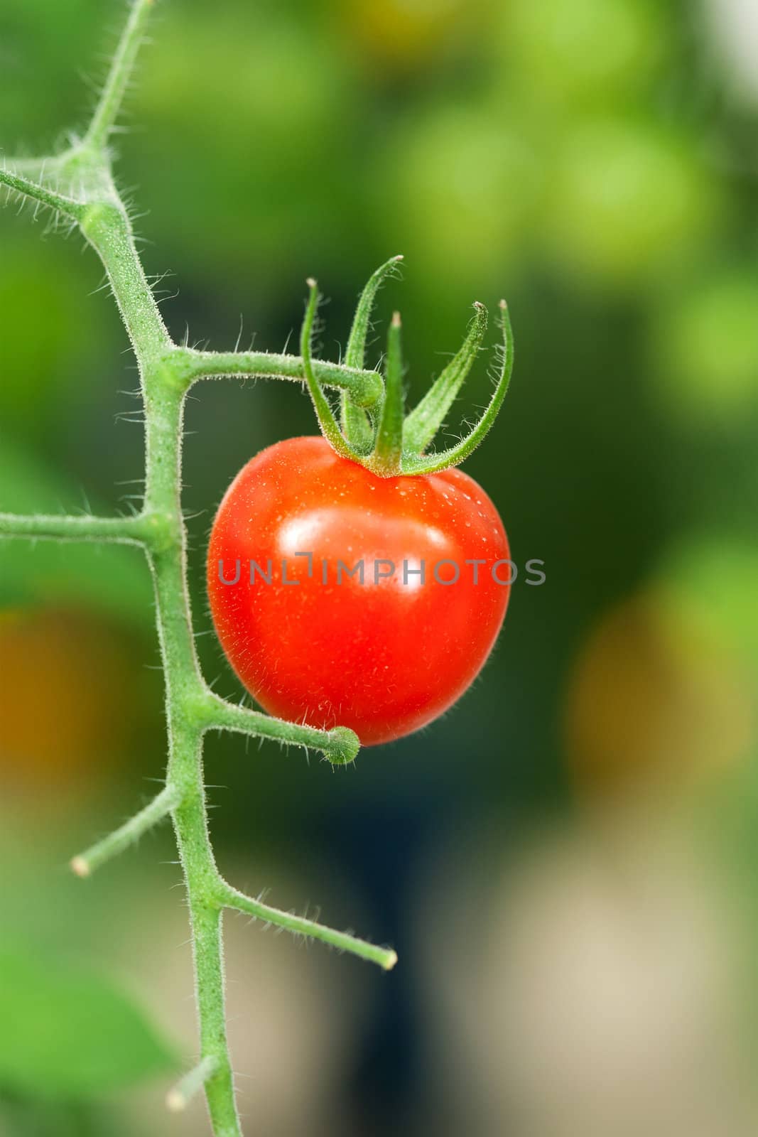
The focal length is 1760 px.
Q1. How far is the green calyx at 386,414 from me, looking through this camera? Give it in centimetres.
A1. 16.0 centimetres

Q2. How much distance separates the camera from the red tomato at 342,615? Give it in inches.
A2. 6.5 inches

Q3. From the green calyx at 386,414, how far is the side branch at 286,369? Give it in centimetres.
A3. 1.4 centimetres

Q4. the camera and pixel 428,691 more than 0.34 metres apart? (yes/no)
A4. no

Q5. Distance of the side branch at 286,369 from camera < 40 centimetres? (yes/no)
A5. yes

